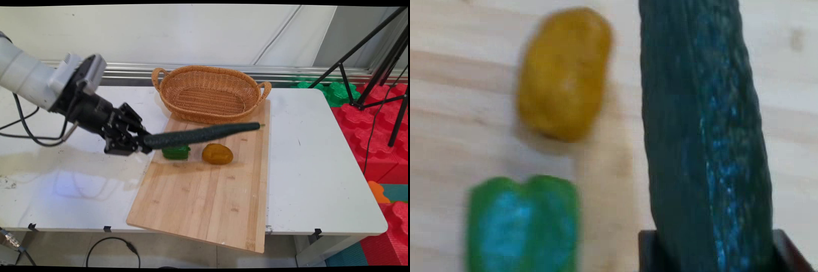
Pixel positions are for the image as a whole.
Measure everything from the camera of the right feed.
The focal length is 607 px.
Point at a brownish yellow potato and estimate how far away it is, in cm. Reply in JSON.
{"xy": [563, 71], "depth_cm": 37.3}
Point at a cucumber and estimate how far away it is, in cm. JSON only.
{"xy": [706, 130], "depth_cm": 15.7}
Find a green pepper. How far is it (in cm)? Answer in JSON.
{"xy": [522, 244], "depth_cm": 32.0}
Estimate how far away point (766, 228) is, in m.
0.155
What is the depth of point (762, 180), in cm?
15.7
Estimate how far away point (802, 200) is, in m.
0.384
